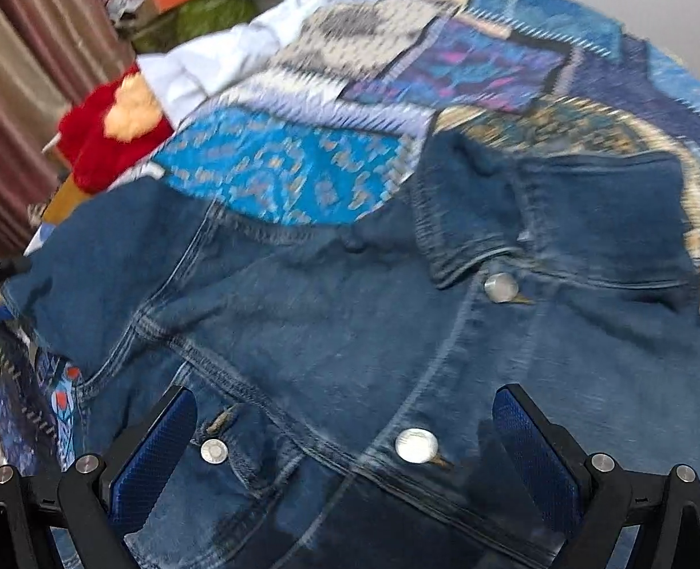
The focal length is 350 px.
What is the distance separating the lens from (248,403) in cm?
20.3

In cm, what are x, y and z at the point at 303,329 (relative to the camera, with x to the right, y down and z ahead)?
(-3.1, 2.9, 22.8)

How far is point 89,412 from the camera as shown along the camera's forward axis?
8.59 inches

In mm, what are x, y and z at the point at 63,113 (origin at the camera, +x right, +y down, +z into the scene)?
(-1274, -766, 1038)

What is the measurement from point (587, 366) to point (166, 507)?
0.263 m

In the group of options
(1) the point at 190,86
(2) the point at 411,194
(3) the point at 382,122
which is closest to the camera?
(2) the point at 411,194

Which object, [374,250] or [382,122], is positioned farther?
[382,122]

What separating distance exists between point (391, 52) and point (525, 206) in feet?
1.077

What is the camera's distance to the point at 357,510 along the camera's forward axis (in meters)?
0.135

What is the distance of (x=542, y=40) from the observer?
1.217 ft

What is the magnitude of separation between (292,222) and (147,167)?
17.4cm

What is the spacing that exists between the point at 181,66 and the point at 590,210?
604 mm

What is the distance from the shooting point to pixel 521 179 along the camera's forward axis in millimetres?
200

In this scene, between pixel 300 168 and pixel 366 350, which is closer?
pixel 366 350

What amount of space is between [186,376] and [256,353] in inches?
2.33

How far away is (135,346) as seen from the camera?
0.781ft

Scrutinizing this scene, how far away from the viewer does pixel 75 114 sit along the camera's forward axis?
0.410m

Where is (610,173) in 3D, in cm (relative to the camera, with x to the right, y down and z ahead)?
(15.7, -6.6, 16.0)

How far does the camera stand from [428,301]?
0.212m

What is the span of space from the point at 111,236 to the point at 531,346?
0.324 m

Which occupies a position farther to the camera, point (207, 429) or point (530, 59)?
point (530, 59)

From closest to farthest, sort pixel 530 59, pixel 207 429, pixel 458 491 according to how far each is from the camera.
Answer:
pixel 458 491 → pixel 207 429 → pixel 530 59

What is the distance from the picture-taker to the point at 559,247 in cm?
18.1
